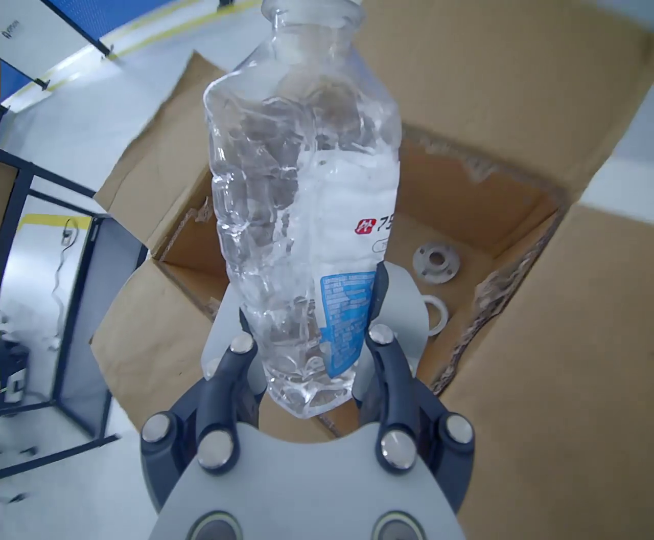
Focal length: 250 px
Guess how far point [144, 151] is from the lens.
0.304 meters
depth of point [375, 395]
0.071 meters
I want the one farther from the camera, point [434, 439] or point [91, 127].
Point [91, 127]
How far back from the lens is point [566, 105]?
0.138 meters
